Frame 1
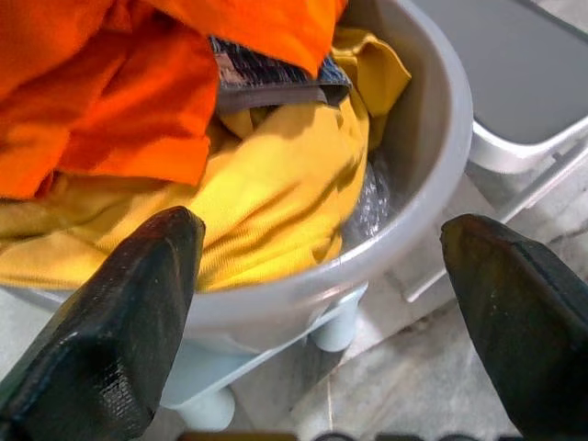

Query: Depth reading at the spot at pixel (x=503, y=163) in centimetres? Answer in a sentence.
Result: The distance between the lens and the spot at pixel (x=503, y=163) is 44.9 cm.
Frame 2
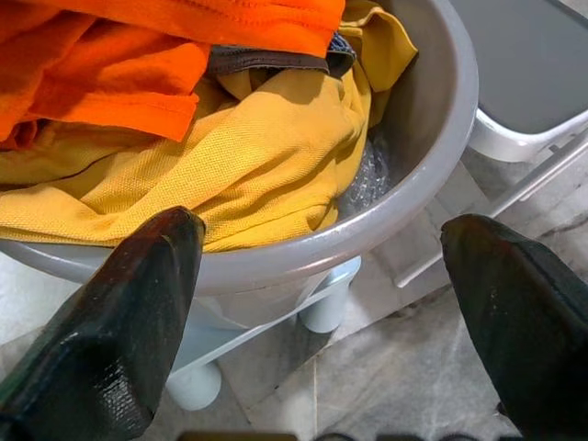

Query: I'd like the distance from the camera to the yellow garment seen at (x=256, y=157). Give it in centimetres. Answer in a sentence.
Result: Looking through the camera, the yellow garment seen at (x=256, y=157) is about 16.7 cm away.
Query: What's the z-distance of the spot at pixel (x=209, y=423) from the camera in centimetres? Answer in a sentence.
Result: In this image, the depth of the spot at pixel (x=209, y=423) is roughly 63.2 cm.
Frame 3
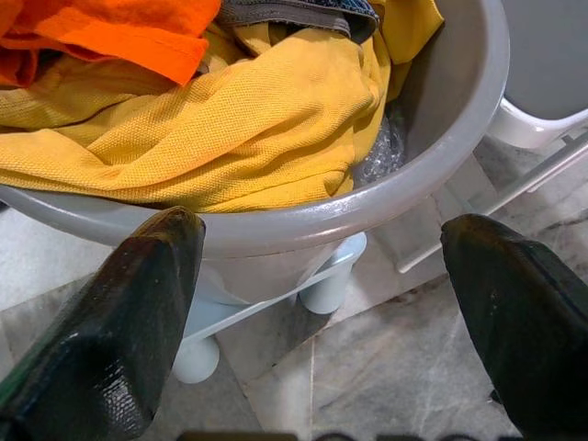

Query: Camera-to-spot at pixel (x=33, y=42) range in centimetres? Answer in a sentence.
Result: The spot at pixel (x=33, y=42) sits 13.4 cm from the camera.
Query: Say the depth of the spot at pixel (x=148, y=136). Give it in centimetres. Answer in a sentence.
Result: The distance between the camera and the spot at pixel (x=148, y=136) comes out to 14.5 cm.
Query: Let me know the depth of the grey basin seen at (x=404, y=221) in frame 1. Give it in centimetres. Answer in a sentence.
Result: The grey basin seen at (x=404, y=221) in frame 1 lies at roughly 16.6 cm from the camera.
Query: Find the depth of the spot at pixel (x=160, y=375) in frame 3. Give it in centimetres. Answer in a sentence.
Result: The distance from the camera to the spot at pixel (x=160, y=375) in frame 3 is 7.4 cm.
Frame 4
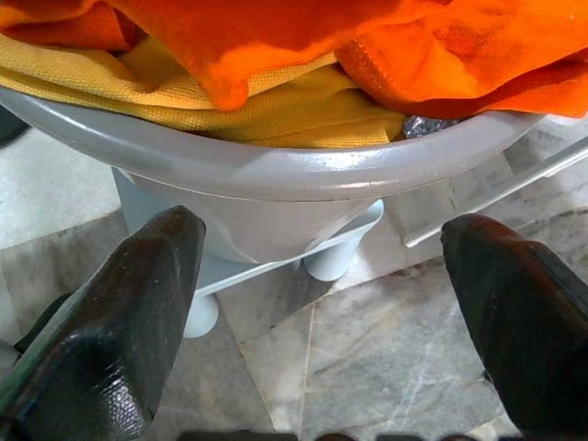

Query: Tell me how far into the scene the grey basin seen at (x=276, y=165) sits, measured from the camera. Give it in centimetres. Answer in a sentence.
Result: Seen from the camera, the grey basin seen at (x=276, y=165) lies at a depth of 11.5 cm.
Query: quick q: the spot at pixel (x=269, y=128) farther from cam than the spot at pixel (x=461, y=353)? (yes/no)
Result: no
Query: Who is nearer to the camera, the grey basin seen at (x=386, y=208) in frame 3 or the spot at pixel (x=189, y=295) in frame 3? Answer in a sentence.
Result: Of the grey basin seen at (x=386, y=208) in frame 3 and the spot at pixel (x=189, y=295) in frame 3, nearest the camera position is the spot at pixel (x=189, y=295) in frame 3.
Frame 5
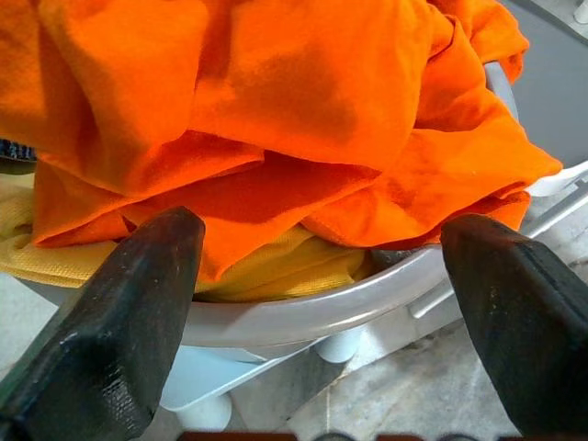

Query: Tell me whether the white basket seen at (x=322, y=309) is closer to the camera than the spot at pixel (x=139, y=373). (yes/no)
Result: no
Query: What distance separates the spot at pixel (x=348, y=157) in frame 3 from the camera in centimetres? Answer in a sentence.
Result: The distance between the lens and the spot at pixel (x=348, y=157) in frame 3 is 18.6 cm.
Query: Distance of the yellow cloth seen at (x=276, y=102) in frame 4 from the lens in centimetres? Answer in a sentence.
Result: From where the picture was taken, the yellow cloth seen at (x=276, y=102) in frame 4 is about 12.6 cm away.
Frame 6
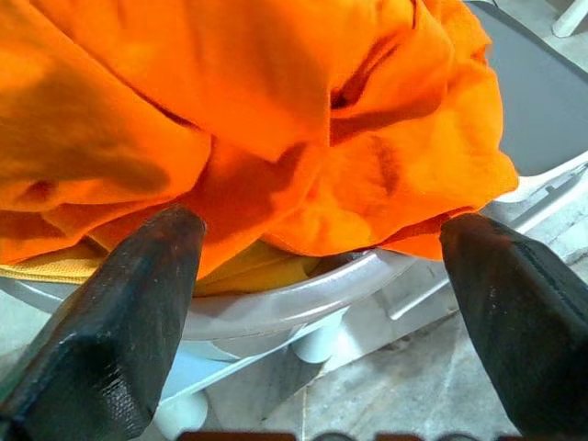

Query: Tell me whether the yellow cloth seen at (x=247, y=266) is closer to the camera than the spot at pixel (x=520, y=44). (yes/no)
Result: yes
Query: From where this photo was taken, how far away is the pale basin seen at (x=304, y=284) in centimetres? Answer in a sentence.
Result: The distance between the lens and the pale basin seen at (x=304, y=284) is 14.5 cm.
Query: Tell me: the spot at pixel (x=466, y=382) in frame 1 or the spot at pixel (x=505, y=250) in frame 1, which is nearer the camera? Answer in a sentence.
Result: In the comparison between the spot at pixel (x=466, y=382) in frame 1 and the spot at pixel (x=505, y=250) in frame 1, the closer to the camera is the spot at pixel (x=505, y=250) in frame 1.
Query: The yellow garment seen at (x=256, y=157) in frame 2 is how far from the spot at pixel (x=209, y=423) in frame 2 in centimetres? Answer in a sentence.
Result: The spot at pixel (x=209, y=423) in frame 2 and the yellow garment seen at (x=256, y=157) in frame 2 sit about 61.1 cm from each other.
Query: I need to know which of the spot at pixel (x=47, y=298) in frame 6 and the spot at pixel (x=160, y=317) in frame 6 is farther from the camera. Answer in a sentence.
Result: Of the spot at pixel (x=47, y=298) in frame 6 and the spot at pixel (x=160, y=317) in frame 6, the more remote from the camera is the spot at pixel (x=47, y=298) in frame 6.
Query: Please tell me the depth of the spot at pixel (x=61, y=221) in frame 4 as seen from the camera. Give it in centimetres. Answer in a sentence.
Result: The picture puts the spot at pixel (x=61, y=221) in frame 4 at a depth of 68.2 cm.
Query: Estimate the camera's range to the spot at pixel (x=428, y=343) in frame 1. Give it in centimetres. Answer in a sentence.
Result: The distance from the camera to the spot at pixel (x=428, y=343) in frame 1 is 72.6 cm.
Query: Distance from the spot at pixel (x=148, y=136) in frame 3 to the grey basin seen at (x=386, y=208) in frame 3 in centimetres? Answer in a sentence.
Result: A straight line from the grey basin seen at (x=386, y=208) in frame 3 to the spot at pixel (x=148, y=136) in frame 3 would be 9.6 cm long.
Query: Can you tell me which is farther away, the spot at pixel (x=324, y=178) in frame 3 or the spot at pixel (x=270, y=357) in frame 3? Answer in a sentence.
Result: Looking at the spot at pixel (x=324, y=178) in frame 3 and the spot at pixel (x=270, y=357) in frame 3, the one further back is the spot at pixel (x=270, y=357) in frame 3.
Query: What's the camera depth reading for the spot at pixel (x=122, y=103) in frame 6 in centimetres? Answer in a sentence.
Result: The spot at pixel (x=122, y=103) in frame 6 has a depth from the camera of 10.2 cm.
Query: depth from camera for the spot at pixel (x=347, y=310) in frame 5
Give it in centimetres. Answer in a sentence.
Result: The scene depth at the spot at pixel (x=347, y=310) in frame 5 is 13.9 cm.
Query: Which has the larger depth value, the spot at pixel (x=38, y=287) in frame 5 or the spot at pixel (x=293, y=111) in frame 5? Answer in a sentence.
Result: As for the spot at pixel (x=38, y=287) in frame 5 and the spot at pixel (x=293, y=111) in frame 5, the farther away is the spot at pixel (x=38, y=287) in frame 5.
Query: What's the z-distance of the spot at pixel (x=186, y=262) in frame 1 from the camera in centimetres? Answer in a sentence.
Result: The distance between the camera and the spot at pixel (x=186, y=262) in frame 1 comes out to 8.9 cm.
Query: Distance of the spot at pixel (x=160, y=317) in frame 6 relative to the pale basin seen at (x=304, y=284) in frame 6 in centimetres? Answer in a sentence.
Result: A string stretched from the pale basin seen at (x=304, y=284) in frame 6 to the spot at pixel (x=160, y=317) in frame 6 would measure 7.8 cm.
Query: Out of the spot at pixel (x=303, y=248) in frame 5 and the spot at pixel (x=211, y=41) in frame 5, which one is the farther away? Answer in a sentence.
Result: Given the spot at pixel (x=303, y=248) in frame 5 and the spot at pixel (x=211, y=41) in frame 5, the farther one from the lens is the spot at pixel (x=303, y=248) in frame 5.
